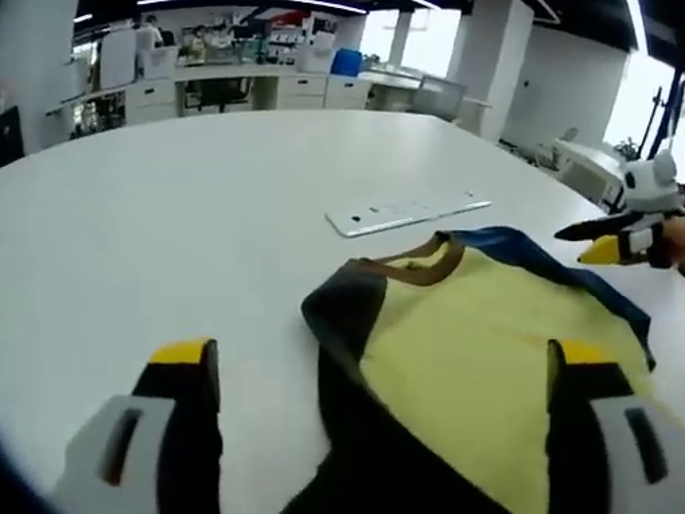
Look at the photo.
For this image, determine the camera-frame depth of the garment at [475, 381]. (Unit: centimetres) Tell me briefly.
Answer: 18.5 cm, roughly.
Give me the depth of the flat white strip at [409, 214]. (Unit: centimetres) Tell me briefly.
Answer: Roughly 37.0 cm from the viewpoint.
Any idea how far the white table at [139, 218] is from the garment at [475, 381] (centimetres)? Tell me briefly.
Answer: Around 39.4 cm, point to point.
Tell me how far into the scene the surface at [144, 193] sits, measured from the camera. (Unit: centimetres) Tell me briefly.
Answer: Its depth is about 32.9 cm.
